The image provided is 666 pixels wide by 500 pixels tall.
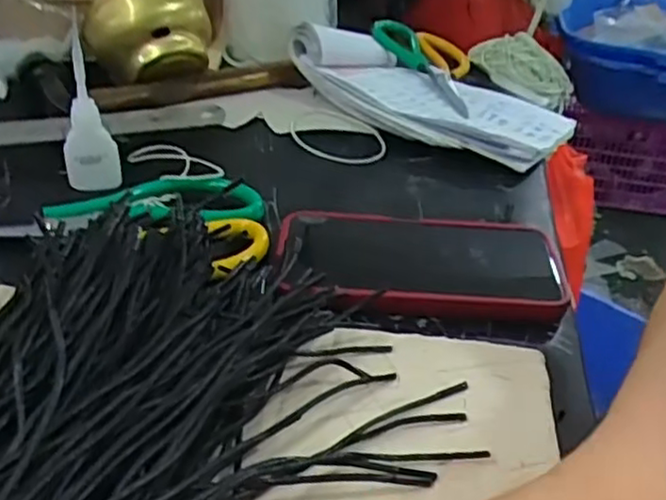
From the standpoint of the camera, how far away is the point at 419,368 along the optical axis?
31.8 cm

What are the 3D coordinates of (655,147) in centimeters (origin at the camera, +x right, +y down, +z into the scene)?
(102.3, -32.7, 220.2)

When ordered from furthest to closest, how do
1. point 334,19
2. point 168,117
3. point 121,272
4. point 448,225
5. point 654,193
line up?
point 654,193
point 334,19
point 168,117
point 448,225
point 121,272

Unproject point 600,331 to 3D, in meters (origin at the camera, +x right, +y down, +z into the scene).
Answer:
(0.525, 0.161, 1.360)

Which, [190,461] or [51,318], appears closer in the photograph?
[190,461]

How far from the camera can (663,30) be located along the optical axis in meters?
1.96

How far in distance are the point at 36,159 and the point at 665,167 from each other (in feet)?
7.19

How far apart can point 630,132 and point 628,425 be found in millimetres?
2263

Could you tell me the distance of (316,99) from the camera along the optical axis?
0.60m

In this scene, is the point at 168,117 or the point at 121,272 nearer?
the point at 121,272

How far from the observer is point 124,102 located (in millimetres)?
562

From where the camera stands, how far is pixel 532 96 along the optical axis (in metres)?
0.69

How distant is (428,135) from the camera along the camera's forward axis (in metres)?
0.56

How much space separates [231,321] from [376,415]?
0.239 feet

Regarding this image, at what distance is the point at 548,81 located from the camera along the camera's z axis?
2.373ft

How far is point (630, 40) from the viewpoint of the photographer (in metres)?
1.87

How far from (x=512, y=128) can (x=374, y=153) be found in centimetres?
12.9

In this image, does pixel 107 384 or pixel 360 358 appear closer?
pixel 107 384

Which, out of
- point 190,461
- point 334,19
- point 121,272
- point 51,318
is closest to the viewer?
point 190,461

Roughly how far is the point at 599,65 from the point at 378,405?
1.83 metres

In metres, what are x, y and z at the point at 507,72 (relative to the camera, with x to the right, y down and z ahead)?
(0.174, -0.177, 0.706)

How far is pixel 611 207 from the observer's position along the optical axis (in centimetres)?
224.5

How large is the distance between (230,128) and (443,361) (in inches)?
11.78
